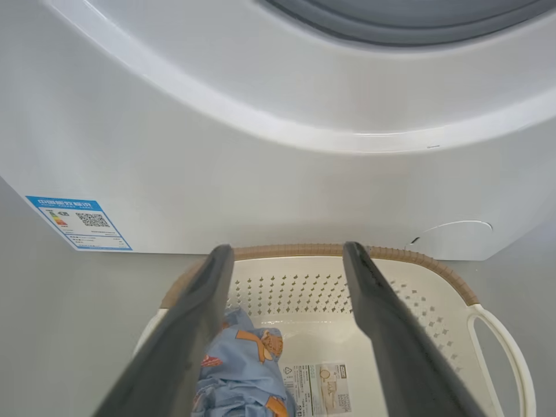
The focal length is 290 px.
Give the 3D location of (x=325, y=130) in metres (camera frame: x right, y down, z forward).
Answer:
(0.038, -0.064, 0.227)

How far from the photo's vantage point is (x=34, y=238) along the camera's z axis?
0.37m

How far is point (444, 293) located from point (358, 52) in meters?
0.23

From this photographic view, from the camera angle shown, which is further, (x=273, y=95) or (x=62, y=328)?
(x=62, y=328)

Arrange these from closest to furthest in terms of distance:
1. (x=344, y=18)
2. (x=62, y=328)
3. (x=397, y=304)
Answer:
(x=397, y=304) → (x=344, y=18) → (x=62, y=328)

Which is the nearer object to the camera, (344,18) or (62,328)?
(344,18)

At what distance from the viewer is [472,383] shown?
0.765ft

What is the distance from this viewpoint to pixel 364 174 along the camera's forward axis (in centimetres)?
25.9

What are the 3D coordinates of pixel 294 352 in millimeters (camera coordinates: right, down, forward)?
(19, 163, 324)

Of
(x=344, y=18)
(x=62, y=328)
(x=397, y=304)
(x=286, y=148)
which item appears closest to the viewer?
(x=397, y=304)

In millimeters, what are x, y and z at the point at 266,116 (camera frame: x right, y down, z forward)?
(-9, -71, 215)

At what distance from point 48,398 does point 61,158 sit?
251mm

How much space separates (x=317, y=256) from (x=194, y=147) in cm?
15.1

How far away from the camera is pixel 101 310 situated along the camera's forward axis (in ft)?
1.13

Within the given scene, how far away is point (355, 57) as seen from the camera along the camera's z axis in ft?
0.60

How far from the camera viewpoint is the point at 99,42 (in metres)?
0.16

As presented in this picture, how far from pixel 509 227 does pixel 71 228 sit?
553 millimetres

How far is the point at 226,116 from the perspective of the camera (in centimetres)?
20.4

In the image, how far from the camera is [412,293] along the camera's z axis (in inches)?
11.55

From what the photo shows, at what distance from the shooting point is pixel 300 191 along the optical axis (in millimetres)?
277

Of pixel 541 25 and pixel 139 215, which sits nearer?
pixel 541 25

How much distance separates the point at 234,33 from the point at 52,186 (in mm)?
208

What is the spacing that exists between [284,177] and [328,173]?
4.1 cm
